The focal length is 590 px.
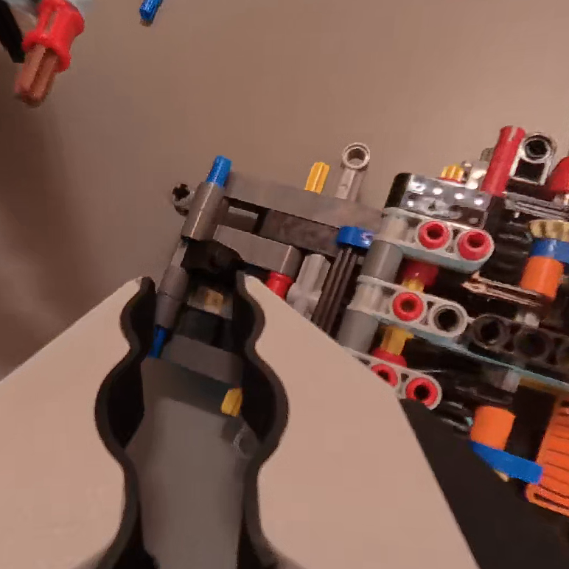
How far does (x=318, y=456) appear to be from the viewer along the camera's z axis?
8.4 centimetres

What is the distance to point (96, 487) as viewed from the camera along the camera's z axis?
7.3 centimetres

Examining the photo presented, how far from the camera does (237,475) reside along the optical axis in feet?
0.529

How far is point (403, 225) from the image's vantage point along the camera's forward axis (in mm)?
135

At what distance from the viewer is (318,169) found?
168mm

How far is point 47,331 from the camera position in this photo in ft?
0.592

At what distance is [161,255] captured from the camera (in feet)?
0.598
